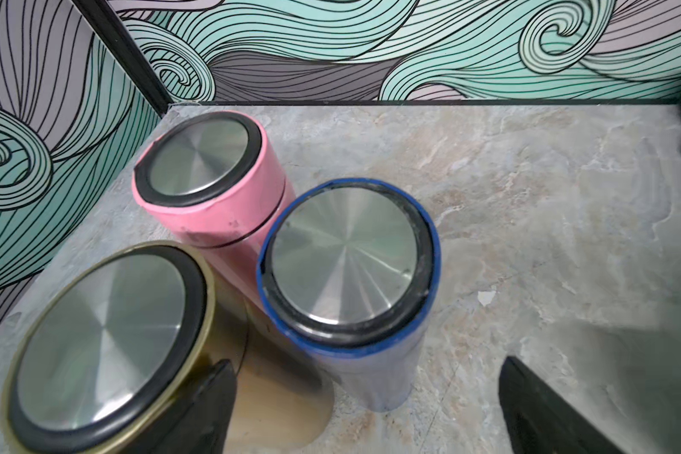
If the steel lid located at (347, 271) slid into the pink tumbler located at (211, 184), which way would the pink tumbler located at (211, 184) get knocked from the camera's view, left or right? left
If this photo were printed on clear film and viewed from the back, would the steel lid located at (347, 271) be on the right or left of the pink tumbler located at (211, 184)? left
